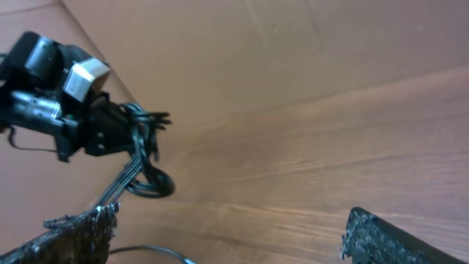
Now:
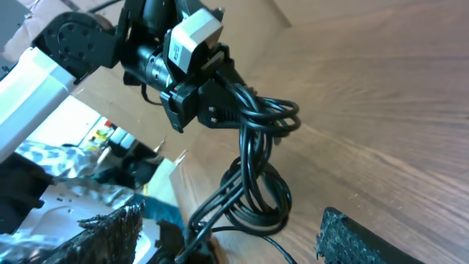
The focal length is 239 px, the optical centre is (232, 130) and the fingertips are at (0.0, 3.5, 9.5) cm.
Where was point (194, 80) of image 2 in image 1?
[82, 114]
